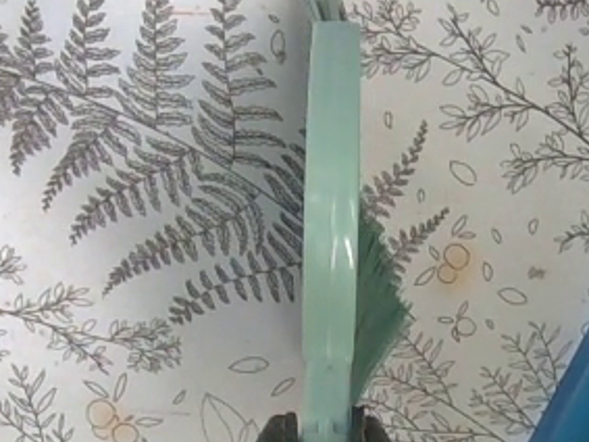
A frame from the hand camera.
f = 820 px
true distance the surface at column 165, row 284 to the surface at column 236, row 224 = 29 mm.
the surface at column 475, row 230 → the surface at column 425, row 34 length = 63 mm.
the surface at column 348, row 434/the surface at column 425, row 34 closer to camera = The surface at column 348, row 434.
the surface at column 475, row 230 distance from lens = 266 mm.
